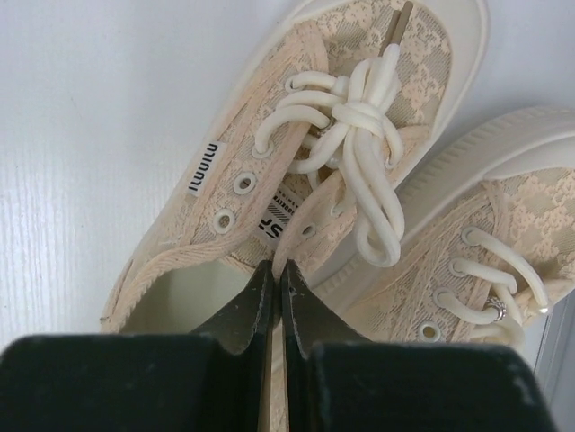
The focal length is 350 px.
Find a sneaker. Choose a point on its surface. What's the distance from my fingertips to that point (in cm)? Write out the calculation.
Where the fingertips would meet: pixel (278, 267), depth ≈ 14.9 cm
Sneaker: pixel (218, 225), depth ≈ 12.5 cm
Forward = object depth − fingertip depth = 12.5 − 14.9 = -2.4 cm
Right of the fingertips ≈ -2.1 cm
Down from the fingertips ≈ -1.8 cm
Straight-line distance = √(forward² + right² + down²) = √((-2.4)² + (-2.1)² + (-1.8)²) = 3.7 cm
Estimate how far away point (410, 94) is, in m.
0.156
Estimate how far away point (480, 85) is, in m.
0.201
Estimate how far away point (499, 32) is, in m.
0.196
